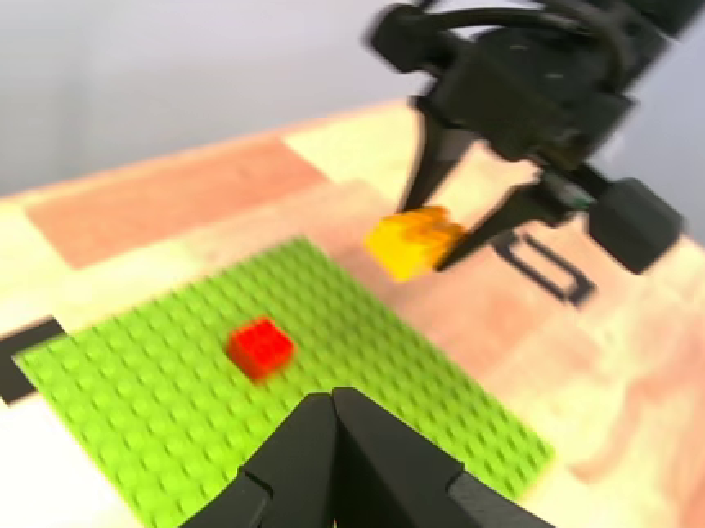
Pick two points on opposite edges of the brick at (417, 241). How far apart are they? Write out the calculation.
True size ≈ 3.9 cm
Edge pixels: (391, 215), (439, 262)
Size in the image = √((439 - 391)² + (262 - 215)²) = 67 px
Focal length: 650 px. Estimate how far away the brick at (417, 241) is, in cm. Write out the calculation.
Distance = focal length × true size / size in the image = 650 × 3.9 / 67 = 37.8 cm
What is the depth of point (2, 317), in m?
0.397
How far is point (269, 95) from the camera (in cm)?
142.3
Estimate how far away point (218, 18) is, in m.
1.188
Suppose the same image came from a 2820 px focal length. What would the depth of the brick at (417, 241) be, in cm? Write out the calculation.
Distance = focal length × true size / size in the image = 2820 × 3.9 / 67 = 164.1 cm
